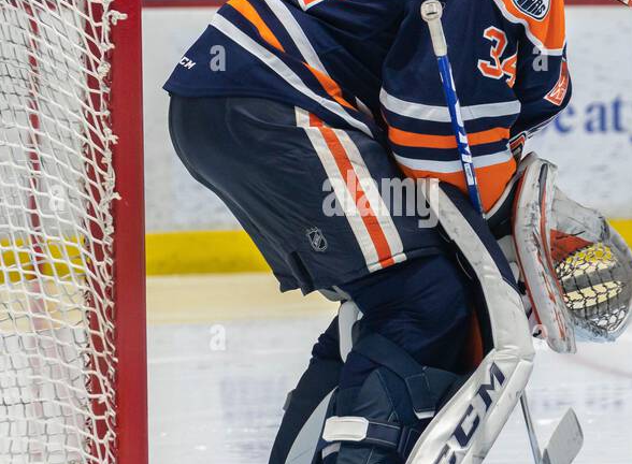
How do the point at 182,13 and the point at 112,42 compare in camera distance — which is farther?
the point at 182,13

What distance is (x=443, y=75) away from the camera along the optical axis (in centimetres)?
634

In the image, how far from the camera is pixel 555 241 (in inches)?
270

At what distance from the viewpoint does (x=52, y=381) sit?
6.21 metres

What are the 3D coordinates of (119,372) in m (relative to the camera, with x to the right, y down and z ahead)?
(-0.28, 0.20, 6.01)

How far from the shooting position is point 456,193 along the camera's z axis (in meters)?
6.50

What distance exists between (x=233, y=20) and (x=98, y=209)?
634mm

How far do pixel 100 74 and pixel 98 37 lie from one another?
0.12 meters

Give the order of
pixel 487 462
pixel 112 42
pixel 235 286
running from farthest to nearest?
pixel 235 286 → pixel 487 462 → pixel 112 42

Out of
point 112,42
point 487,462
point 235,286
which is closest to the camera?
point 112,42

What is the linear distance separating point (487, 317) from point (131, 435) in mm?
893

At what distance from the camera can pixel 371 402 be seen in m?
6.46

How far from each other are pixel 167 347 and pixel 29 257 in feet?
16.5

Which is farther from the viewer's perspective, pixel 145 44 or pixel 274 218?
pixel 145 44

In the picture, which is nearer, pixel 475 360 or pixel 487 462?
pixel 475 360

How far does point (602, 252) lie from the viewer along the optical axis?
6907 mm

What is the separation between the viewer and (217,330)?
41.7 ft

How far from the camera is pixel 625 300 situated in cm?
696

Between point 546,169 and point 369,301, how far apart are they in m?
0.46

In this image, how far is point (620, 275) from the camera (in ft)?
22.8

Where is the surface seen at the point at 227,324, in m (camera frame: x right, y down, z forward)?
(-0.28, 0.29, 12.97)

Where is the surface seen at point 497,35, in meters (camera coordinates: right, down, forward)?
(0.28, -0.30, 6.36)

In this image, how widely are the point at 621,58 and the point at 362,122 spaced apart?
909 centimetres
